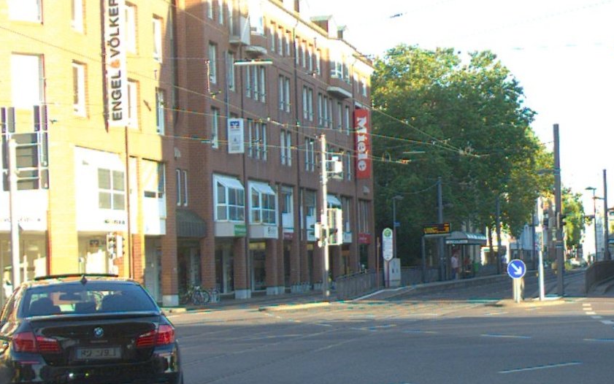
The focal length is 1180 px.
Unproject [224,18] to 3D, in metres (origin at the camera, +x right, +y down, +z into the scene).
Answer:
(-4.39, -8.98, 65.85)

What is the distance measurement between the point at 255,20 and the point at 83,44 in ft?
66.2

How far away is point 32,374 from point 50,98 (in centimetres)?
3791

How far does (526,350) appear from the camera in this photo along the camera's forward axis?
19.7 m

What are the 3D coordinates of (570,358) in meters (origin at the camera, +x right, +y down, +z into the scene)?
(3.92, 2.36, 17.22)

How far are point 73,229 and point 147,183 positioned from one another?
794 cm

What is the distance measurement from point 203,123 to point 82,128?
1353 cm

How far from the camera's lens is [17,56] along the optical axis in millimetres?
47589

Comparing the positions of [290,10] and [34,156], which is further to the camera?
[290,10]

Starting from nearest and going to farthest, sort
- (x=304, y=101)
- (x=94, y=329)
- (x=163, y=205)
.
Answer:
(x=94, y=329) < (x=163, y=205) < (x=304, y=101)

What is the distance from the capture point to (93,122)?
50226 millimetres

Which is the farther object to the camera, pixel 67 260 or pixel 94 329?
pixel 67 260

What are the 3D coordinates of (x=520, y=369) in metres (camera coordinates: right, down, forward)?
(2.92, 2.33, 15.94)

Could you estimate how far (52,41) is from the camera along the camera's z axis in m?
48.2

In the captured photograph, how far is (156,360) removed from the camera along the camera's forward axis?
459 inches

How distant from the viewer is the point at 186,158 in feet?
204

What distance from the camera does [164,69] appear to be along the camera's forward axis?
5771 centimetres

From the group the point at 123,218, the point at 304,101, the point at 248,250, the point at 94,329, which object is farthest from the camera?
the point at 304,101

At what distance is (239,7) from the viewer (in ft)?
222

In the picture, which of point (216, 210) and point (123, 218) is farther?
point (216, 210)

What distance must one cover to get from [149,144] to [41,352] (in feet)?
145

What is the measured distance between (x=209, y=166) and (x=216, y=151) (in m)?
1.69

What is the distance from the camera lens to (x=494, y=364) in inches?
670
